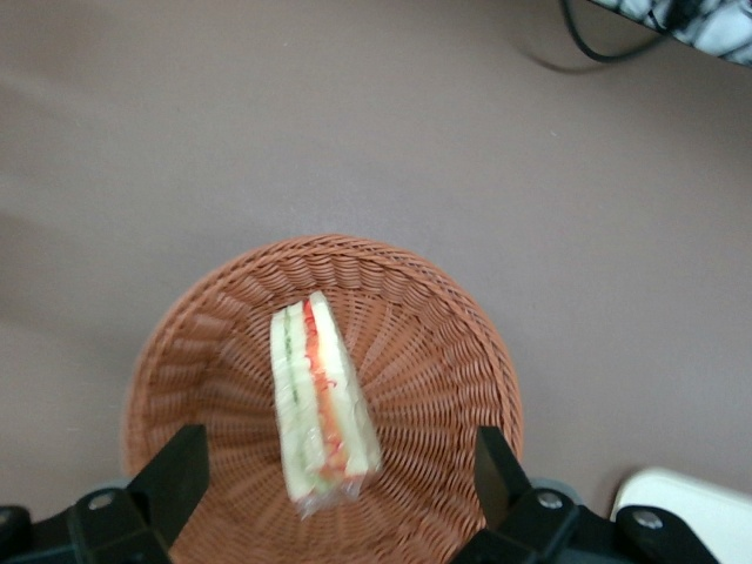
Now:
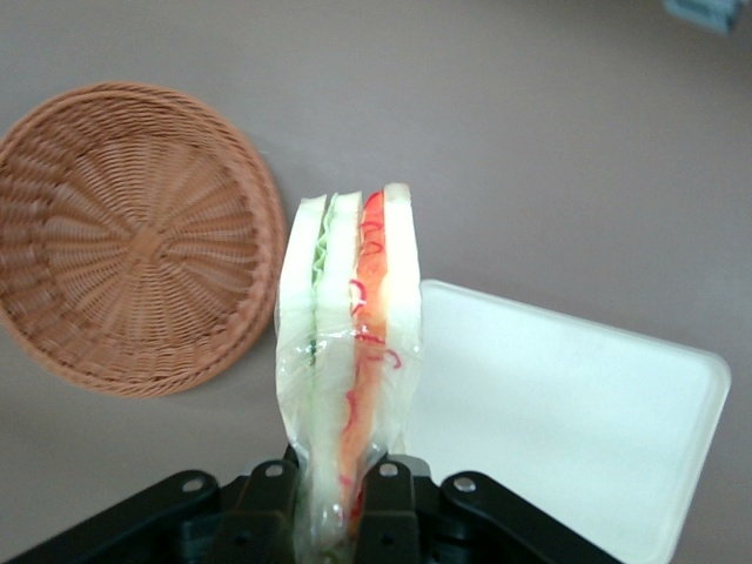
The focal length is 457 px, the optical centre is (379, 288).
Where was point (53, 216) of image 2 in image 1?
[211, 380]
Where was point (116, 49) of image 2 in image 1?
[307, 185]
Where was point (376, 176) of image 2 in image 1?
[592, 345]
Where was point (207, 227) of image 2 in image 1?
[403, 402]
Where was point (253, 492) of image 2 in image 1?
on the gripper
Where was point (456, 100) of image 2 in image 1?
[679, 264]
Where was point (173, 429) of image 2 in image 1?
out of view
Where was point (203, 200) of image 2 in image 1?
[402, 369]
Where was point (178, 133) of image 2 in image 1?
[380, 290]
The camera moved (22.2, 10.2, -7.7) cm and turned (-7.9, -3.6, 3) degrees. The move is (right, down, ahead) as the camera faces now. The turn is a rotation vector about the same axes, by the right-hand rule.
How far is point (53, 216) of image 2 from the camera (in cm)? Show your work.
Same point in image 1: (211, 380)
Lens distortion: small
With the camera's turn undone = (211, 380) rotated by (7.9, 3.6, -3) degrees = (249, 322)
Shift in x = 249 - 53 = 196 px
Pixels from centre = 249 - 379 = -130 px
Depth = (focal length * move right - pixels from centre * move ahead) / shift = (457 * 22.2 - (-130) * (-7.7)) / 196 = (10145.4 - 1001) / 196 = 9144.4 / 196 = 46.7 cm
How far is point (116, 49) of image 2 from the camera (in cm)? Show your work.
Same point in image 1: (307, 185)
Lens distortion: small
With the camera's turn undone = (307, 185) rotated by (7.9, 3.6, -3) degrees = (327, 121)
Shift in x = 327 - 116 = 211 px
Pixels from centre = 327 - 379 = -52 px
Depth = (focal length * move right - pixels from centre * move ahead) / shift = (457 * 22.2 - (-52) * (-7.7)) / 211 = (10145.4 - 400.4) / 211 = 9745 / 211 = 46.2 cm
